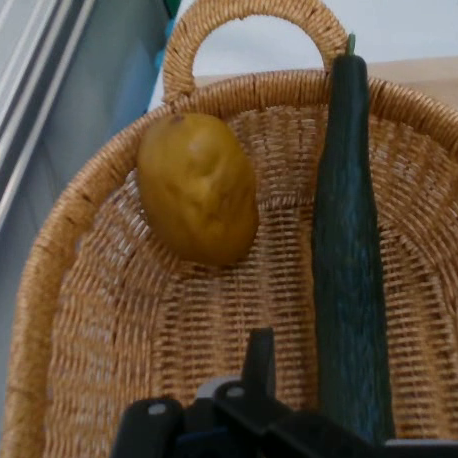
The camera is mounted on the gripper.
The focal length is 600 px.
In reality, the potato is 6 centimeters wide.
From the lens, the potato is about 31 centimeters away.
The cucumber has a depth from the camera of 29 centimeters.
